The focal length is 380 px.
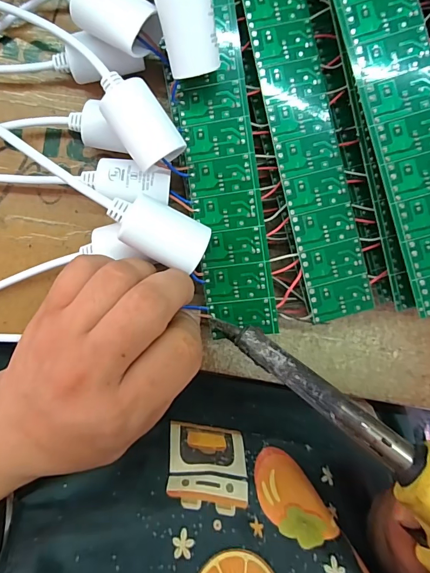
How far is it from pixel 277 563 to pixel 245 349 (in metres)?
0.101

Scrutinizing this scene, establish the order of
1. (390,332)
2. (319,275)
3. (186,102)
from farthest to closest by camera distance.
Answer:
(390,332) > (319,275) > (186,102)

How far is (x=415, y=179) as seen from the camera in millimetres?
199

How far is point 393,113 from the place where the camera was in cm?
18.9

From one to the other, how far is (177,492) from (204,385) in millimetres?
79

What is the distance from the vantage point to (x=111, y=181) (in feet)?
0.655

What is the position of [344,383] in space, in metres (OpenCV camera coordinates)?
(0.080, 0.057, 0.267)

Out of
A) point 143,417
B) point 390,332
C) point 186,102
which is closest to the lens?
point 143,417

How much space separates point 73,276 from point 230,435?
5.29 inches

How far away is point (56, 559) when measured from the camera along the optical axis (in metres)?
0.191

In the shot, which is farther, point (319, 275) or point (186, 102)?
point (319, 275)

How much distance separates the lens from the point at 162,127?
0.173 m

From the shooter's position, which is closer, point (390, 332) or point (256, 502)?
point (256, 502)

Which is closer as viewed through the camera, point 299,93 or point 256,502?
point 299,93

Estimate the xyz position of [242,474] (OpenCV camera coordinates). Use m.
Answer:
(0.012, 0.097, 0.227)

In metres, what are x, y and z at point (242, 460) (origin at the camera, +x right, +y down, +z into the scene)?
(0.013, 0.093, 0.233)

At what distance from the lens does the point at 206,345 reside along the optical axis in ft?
0.838

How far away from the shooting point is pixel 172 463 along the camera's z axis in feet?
0.748

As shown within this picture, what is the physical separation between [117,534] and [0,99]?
0.824ft

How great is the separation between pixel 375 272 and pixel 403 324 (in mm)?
49

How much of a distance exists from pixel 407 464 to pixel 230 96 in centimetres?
18.9

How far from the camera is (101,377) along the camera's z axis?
6.36 inches

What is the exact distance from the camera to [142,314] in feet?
0.525
